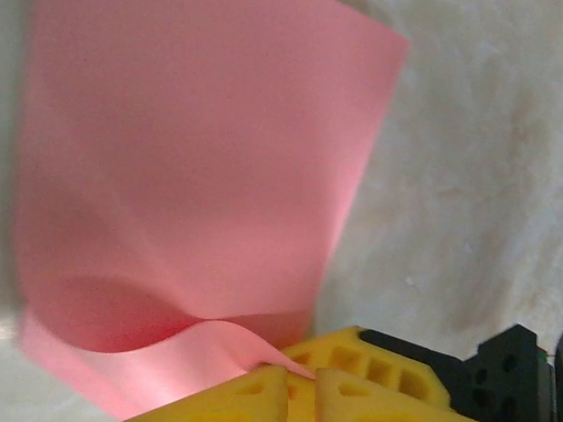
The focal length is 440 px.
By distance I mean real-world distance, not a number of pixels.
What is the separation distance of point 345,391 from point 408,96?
0.12 meters

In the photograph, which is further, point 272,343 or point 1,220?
point 272,343

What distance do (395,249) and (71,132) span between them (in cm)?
13.9

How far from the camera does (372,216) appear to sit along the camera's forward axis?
0.565ft

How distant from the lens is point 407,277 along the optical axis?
20.6 cm

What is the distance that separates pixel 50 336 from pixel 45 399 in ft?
0.06

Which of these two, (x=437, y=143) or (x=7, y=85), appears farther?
(x=437, y=143)

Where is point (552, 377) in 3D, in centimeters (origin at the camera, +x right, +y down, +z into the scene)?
(9.4, 5.8, 14.5)

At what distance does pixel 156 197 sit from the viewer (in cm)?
11.1

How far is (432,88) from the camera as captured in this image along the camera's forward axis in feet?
0.56

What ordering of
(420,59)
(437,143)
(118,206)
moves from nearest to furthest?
(118,206)
(420,59)
(437,143)

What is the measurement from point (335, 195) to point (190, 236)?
56mm

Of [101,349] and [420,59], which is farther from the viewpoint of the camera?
[420,59]

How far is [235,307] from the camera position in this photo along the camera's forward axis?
140mm

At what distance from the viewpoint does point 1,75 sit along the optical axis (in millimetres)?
84

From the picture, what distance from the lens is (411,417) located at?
6.8 cm

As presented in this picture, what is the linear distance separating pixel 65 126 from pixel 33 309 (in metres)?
0.04

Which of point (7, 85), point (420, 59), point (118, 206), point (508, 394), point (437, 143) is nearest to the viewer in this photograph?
point (7, 85)

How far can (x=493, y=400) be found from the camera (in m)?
0.14

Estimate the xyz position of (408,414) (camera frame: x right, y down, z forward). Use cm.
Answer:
(2.1, 3.3, 6.8)

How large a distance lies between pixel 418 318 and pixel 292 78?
0.509 ft

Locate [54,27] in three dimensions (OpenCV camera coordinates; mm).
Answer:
(-44, -36, 87)

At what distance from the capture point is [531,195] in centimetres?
27.7
